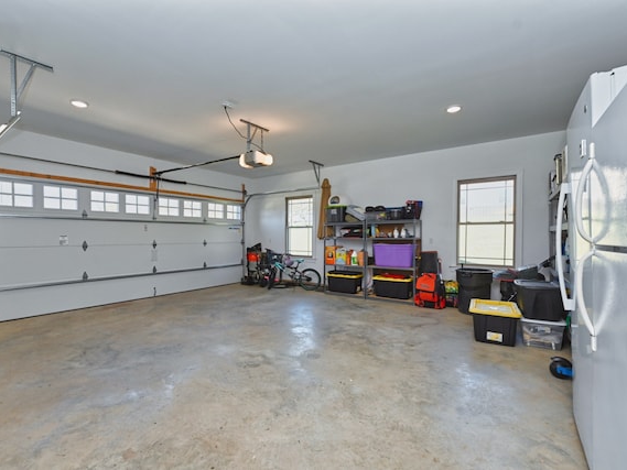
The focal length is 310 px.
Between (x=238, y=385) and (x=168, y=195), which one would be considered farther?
(x=168, y=195)

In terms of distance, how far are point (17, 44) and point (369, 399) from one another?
3.97 metres

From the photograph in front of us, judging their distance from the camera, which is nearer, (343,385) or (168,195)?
(343,385)

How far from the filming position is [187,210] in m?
6.72

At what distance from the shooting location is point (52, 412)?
210cm

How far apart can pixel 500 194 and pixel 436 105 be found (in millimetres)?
2440

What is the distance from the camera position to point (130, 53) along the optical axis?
2.55 m

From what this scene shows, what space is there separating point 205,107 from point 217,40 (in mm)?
1357

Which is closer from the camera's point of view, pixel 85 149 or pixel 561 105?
pixel 561 105

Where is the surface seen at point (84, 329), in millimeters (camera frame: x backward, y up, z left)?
(-3908, -1246, 3017)

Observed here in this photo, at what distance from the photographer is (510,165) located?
5.20 metres

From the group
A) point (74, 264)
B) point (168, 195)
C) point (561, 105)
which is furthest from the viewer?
point (168, 195)

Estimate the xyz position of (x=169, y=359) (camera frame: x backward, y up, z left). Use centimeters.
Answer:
(-301, -124, 144)

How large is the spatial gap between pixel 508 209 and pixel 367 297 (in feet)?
9.21

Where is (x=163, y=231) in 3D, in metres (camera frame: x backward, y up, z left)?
(-6.22, 0.07, 3.10)

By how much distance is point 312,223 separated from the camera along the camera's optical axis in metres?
7.45

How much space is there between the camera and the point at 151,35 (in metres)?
2.33

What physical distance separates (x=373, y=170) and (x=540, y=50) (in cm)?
391

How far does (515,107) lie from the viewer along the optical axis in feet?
12.8

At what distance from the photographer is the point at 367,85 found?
3248mm

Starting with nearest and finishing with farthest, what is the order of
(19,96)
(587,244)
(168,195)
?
(587,244) → (19,96) → (168,195)

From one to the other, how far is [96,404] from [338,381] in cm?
187

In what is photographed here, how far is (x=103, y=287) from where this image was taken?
5.28 metres
